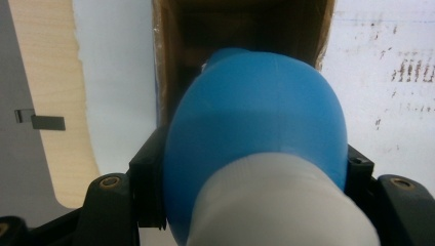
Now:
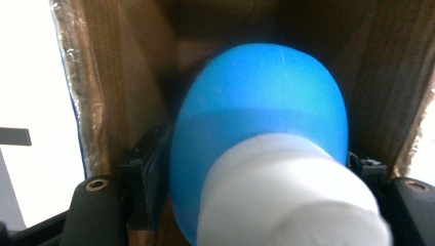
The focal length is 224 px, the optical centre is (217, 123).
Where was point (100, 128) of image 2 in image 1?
[164, 95]
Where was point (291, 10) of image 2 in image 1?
[267, 28]
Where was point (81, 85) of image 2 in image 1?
[160, 73]
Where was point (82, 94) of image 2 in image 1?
[160, 78]
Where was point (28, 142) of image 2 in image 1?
[63, 128]
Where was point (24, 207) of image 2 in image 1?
[56, 182]
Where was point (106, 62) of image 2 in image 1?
[166, 63]
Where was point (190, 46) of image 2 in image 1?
[194, 52]
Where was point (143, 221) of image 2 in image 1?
on the gripper
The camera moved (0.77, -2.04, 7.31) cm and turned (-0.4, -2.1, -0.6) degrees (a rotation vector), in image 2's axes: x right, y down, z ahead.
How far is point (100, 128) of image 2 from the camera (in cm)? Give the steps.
Same point in image 1: (164, 95)
Lens distortion: small
Without the rotation = (164, 95) rotated by (0.4, 2.1, 0.6) degrees = (173, 93)
Shift in x = 173 - 100 = 73 px
Pixels from centre = 173 - 217 = -44 px
Depth = (focal length · move right - pixels from centre · move ahead) / shift = (224 · 0.77 - (-44) · 7.31) / 73 = (172.48 - (-321.64)) / 73 = 494.12 / 73 = 6.8 cm
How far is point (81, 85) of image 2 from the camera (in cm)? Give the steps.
Same point in image 1: (160, 73)
Lens distortion: small
Without the rotation = (160, 73) rotated by (0.4, 2.1, 0.6) degrees = (169, 71)
Shift in x = 169 - 81 = 88 px
Pixels from centre = 169 - 217 = -48 px
Depth = (focal length · move right - pixels from centre · move ahead) / shift = (224 · 0.77 - (-48) · 7.31) / 88 = (172.48 - (-350.88)) / 88 = 523.36 / 88 = 5.9 cm
